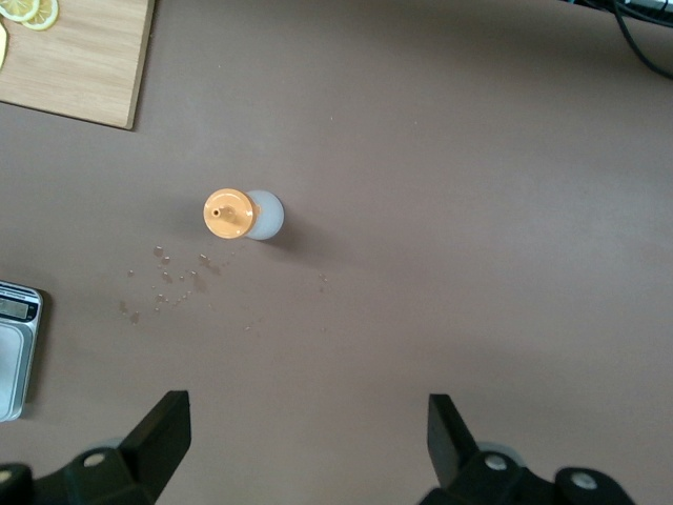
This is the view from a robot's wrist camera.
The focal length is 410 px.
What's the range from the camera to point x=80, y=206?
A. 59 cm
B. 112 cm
A.
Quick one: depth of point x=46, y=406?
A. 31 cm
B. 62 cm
B.
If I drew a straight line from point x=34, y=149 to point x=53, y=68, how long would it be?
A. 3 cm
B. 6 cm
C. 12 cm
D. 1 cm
C.
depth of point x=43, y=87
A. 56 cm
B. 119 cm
A.
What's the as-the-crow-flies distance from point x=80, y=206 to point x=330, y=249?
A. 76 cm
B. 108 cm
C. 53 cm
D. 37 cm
D.
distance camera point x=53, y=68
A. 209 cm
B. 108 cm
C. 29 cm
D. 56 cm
D.
